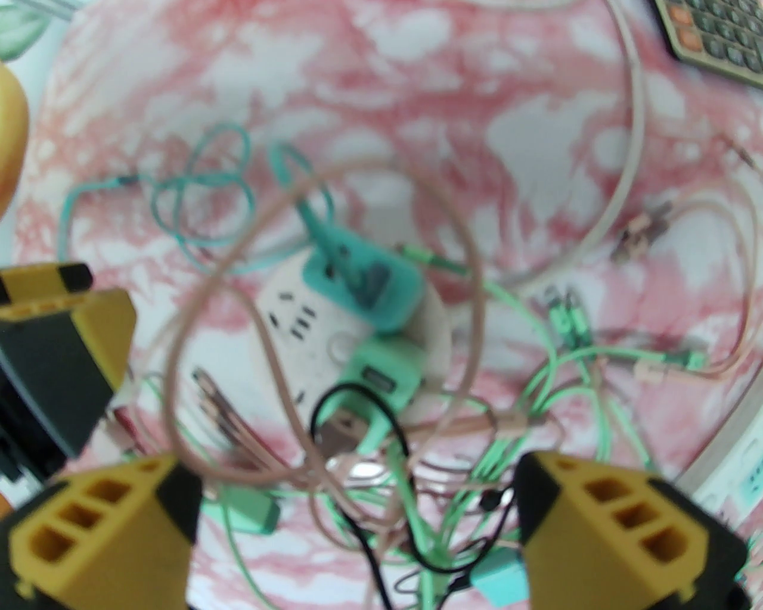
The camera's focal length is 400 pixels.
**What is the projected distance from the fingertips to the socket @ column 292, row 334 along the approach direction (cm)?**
10.3 centimeters ahead.

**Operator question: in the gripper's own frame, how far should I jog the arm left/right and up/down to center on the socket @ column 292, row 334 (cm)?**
The gripper should go 3.4 centimeters left and 2.2 centimeters down.

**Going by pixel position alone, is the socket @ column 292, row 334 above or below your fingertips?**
The socket @ column 292, row 334 appears above the fingertips in the photo.

